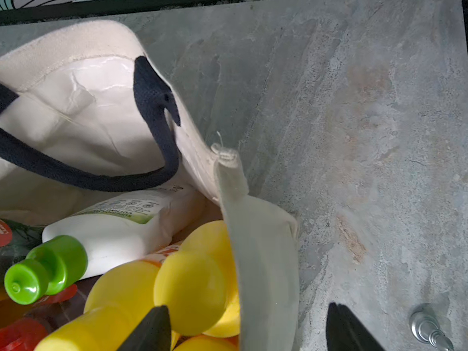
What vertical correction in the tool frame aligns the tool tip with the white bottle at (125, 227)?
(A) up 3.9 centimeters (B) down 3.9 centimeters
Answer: B
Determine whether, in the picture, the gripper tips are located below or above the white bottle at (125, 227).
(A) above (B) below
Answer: B
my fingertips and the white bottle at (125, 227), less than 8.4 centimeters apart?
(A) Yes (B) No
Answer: B
